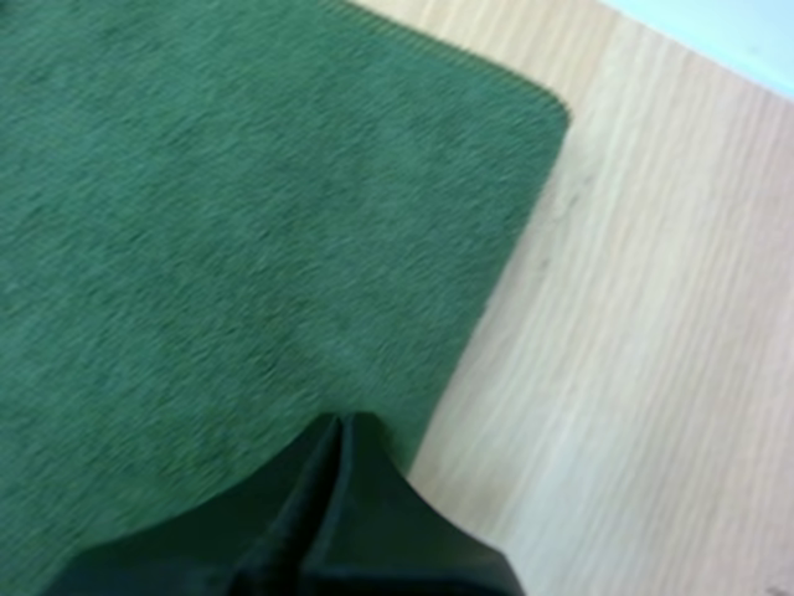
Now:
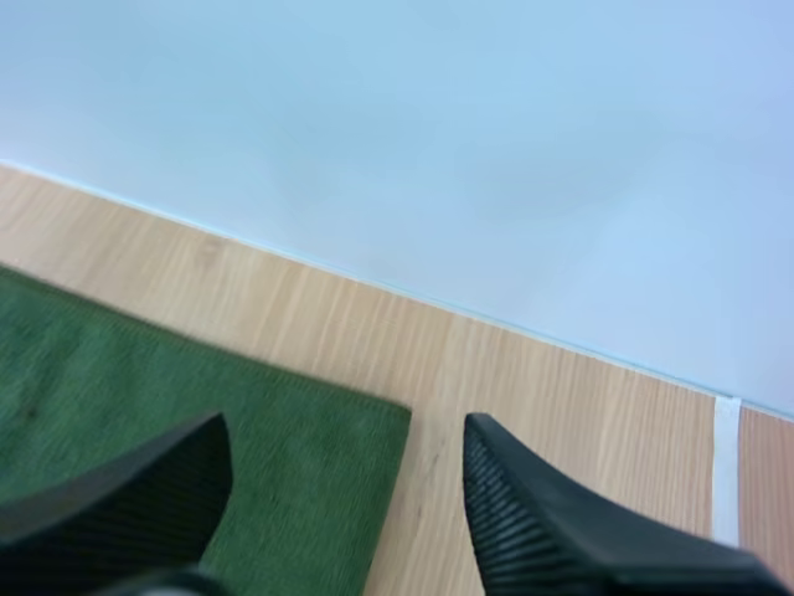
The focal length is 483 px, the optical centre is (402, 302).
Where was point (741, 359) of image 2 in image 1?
out of view
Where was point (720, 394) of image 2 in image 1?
out of view
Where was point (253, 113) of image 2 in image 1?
out of view
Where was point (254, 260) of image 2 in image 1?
out of view
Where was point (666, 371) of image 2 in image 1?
out of view
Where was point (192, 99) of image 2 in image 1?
out of view
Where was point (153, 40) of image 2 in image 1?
out of view
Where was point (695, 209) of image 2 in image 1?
out of view
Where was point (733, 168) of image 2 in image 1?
out of view
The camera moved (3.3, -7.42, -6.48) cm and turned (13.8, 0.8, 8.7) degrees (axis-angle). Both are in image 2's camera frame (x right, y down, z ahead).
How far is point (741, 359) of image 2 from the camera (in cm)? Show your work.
Match in image 1: out of view, so can't triangulate
Depth by eye: about 20.4 cm
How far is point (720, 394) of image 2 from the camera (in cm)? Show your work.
Match in image 1: out of view, so can't triangulate
Depth by eye: about 23.7 cm
